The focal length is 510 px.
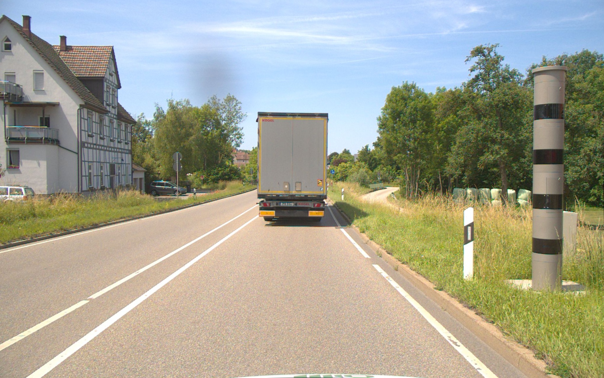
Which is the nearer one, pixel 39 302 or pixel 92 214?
pixel 39 302

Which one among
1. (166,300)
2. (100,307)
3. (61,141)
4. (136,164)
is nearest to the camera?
(100,307)

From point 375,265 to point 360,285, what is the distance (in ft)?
6.09

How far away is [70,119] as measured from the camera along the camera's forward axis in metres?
41.1

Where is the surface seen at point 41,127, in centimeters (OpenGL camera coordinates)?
(-2154, 450, -4131)

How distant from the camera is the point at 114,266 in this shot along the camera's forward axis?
9350mm

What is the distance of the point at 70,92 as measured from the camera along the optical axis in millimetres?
41016

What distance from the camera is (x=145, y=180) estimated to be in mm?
64333

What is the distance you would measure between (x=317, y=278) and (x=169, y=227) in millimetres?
10284

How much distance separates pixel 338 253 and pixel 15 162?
118 ft

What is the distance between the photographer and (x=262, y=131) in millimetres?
17689

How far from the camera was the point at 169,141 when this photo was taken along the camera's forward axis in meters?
71.2

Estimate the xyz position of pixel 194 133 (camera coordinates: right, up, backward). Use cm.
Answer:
(-1680, 745, -7618)

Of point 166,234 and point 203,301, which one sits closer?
point 203,301

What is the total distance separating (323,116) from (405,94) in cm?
4115

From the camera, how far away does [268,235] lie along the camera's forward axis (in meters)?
15.3

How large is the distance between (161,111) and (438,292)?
77.4 meters

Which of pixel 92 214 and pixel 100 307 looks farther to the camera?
pixel 92 214

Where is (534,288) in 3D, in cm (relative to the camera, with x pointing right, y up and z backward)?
(288, -123, -642)

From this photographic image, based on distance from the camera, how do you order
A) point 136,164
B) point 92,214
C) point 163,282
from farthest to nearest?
point 136,164, point 92,214, point 163,282

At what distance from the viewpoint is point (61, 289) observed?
7.33 meters

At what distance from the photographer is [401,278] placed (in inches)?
336

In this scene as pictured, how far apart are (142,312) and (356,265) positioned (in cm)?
474
